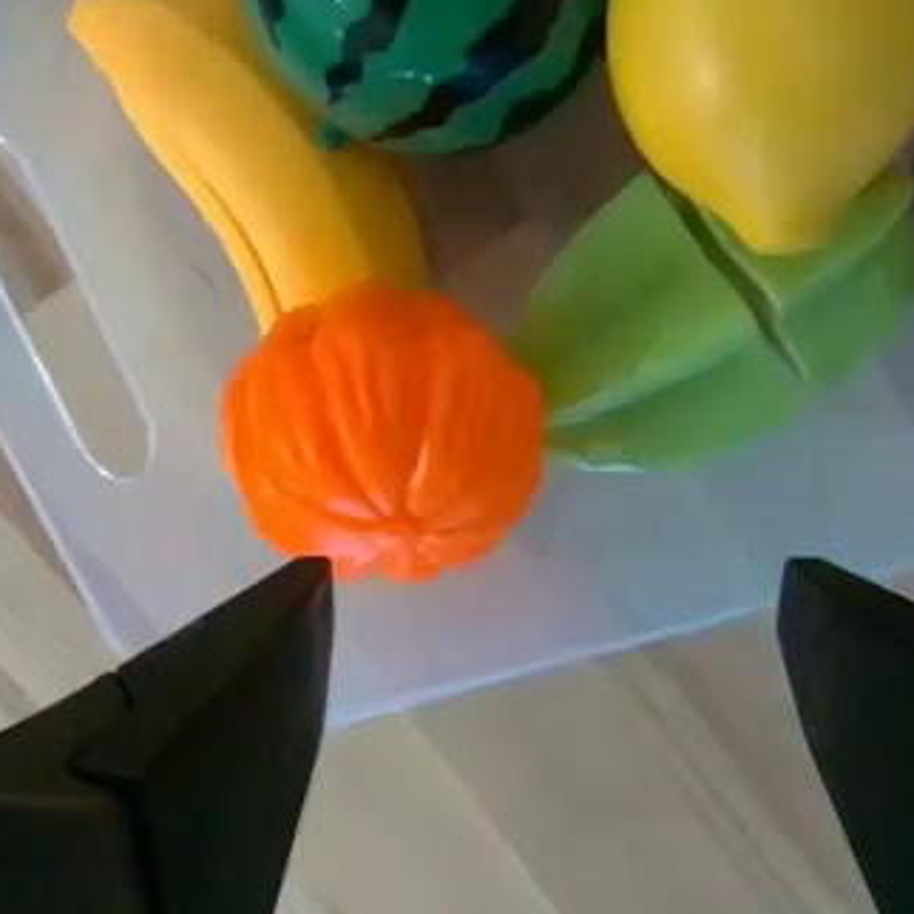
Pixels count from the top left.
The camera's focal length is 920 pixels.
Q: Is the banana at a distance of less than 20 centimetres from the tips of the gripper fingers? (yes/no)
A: yes
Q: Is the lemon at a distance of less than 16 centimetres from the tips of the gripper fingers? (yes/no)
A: yes
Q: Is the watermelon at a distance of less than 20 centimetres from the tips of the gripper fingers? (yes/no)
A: yes
